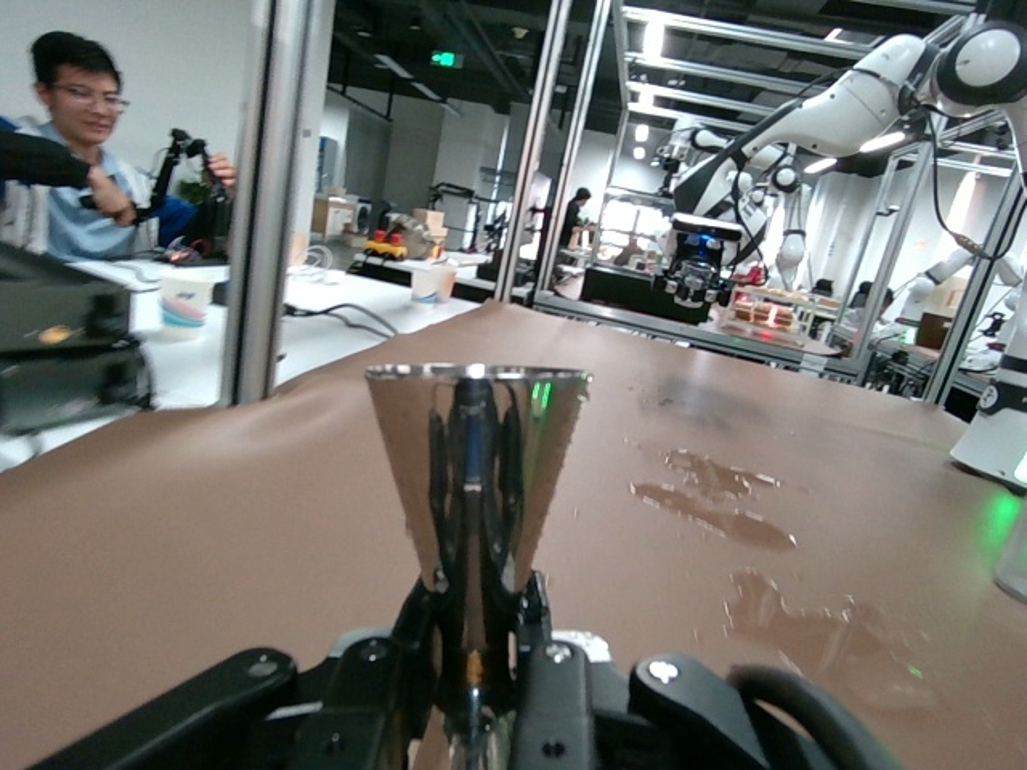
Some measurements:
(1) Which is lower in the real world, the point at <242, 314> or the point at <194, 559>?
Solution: the point at <194, 559>
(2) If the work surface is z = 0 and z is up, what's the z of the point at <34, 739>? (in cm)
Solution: about 0.0 cm
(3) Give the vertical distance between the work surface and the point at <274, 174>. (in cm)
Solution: about 23.0 cm
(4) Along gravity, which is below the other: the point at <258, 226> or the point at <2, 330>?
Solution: the point at <2, 330>
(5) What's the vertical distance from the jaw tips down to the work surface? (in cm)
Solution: about 12.9 cm
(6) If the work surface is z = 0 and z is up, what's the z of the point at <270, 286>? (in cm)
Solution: about 12.9 cm
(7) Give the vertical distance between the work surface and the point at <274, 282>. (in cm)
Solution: about 13.3 cm
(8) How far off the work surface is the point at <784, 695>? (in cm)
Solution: about 16.6 cm
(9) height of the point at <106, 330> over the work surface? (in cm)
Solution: about 7.0 cm
